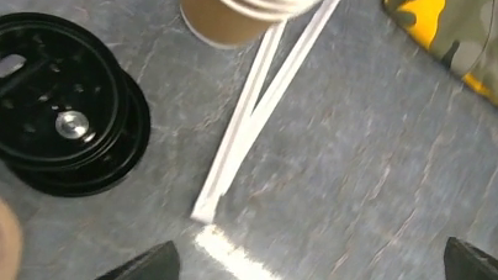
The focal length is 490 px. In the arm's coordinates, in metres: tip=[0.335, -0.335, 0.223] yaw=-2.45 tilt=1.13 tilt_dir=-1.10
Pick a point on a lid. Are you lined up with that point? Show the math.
Lid: pixel (38, 91)
Spot straight below the gripper: (188, 276)
Offset right in the picture ≈ -0.100 m
Offset up in the picture ≈ 0.106 m
Picture right, in the arm's axes = (cos(yaw), sin(yaw)) = (cos(-2.45), sin(-2.45)) = (-0.770, -0.638)
Picture up, in the arm's axes = (-sin(yaw), cos(yaw)) = (0.638, -0.770)
Move = offset right × picture right + offset up × picture up = -0.100 × (-0.770, -0.638) + 0.106 × (0.638, -0.770) = (0.145, -0.018) m
Goal = tip + move = (0.335, -0.335) + (0.145, -0.018) = (0.480, -0.353) m
Distance to move = √(0.145² + (-0.018)²) = 0.146 m
Lined up (within 0.02 m)? 0.146 ≥ 0.02, so no
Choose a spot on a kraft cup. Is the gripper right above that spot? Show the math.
Kraft cup: pixel (224, 24)
Spot straight below the gripper: (188, 276)
Offset right in the picture ≈ 0.001 m
Offset up in the picture ≈ 0.151 m
Picture right, in the arm's axes = (cos(yaw), sin(yaw)) = (cos(-2.45), sin(-2.45)) = (-0.770, -0.638)
Picture up, in the arm's axes = (-sin(yaw), cos(yaw)) = (0.638, -0.770)
Move = offset right × picture right + offset up × picture up = 0.001 × (-0.770, -0.638) + 0.151 × (0.638, -0.770) = (0.096, -0.117) m
Goal = tip + move = (0.335, -0.335) + (0.096, -0.117) = (0.431, -0.452) m
Distance to move = √(0.096² + (-0.117)²) = 0.151 m
Lined up (within 0.02 m)? 0.151 ≥ 0.02, so no
